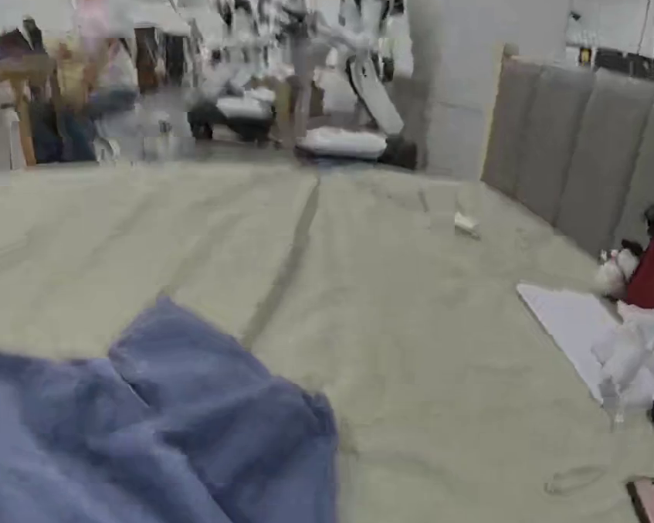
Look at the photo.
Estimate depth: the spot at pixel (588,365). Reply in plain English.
Seen from the camera, the spot at pixel (588,365) lies at a depth of 44.1 cm.
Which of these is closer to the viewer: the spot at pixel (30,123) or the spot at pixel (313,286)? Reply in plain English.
From the camera's viewpoint, the closer of the spot at pixel (30,123) and the spot at pixel (313,286) is the spot at pixel (313,286).
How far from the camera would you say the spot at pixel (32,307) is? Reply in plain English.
The spot at pixel (32,307) is at a depth of 39.2 cm.
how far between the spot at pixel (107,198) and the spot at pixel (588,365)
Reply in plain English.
The distance from the spot at pixel (107,198) to the spot at pixel (588,365) is 77.2 cm.
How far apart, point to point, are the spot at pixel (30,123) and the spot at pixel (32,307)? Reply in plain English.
The straight-line distance between the spot at pixel (30,123) and the spot at pixel (32,307) is 158.0 cm.
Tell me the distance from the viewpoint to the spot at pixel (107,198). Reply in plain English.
The distance between the lens and the spot at pixel (107,198) is 71.4 cm.
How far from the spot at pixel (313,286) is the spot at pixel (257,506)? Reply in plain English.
Taking depth into account, the spot at pixel (257,506) and the spot at pixel (313,286) are 30.1 cm apart.
